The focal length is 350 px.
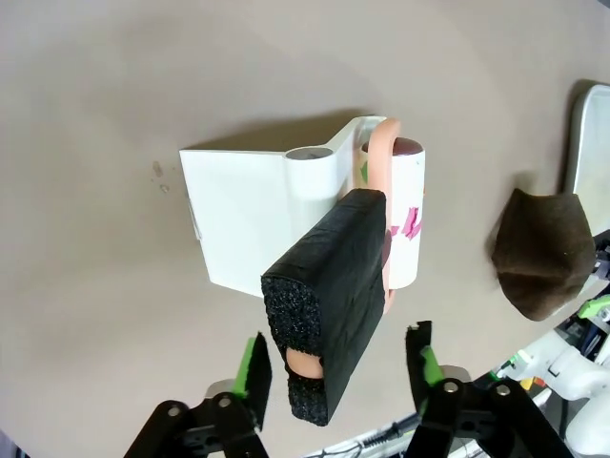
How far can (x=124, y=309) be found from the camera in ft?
0.80

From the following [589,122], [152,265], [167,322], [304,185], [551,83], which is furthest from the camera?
[589,122]

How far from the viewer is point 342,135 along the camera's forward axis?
185 mm

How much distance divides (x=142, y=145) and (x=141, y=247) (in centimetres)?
7.3

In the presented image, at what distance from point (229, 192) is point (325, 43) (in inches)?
4.72

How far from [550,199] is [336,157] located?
26.6cm

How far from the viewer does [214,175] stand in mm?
203

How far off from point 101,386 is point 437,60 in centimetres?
41.4

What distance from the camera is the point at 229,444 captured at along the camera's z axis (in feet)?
0.27

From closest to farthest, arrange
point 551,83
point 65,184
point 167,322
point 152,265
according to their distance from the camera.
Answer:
point 65,184, point 152,265, point 167,322, point 551,83

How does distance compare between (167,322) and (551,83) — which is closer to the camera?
(167,322)

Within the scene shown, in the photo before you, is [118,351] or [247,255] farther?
[118,351]

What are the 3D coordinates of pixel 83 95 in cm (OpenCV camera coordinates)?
(-13.9, -8.6, 17.3)

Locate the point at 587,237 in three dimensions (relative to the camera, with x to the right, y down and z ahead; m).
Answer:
(0.284, 0.003, 0.265)

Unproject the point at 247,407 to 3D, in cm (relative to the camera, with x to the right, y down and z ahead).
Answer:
(-1.8, 5.5, 9.9)

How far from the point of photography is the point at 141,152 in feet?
0.66

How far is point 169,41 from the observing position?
0.18m

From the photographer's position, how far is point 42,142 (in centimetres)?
17.4

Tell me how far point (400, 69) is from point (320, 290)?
0.676 ft

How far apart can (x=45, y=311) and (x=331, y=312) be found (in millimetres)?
248

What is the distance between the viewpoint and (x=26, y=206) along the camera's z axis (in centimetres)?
18.5

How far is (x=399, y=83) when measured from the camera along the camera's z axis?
239mm

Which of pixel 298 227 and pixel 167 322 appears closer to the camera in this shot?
pixel 298 227
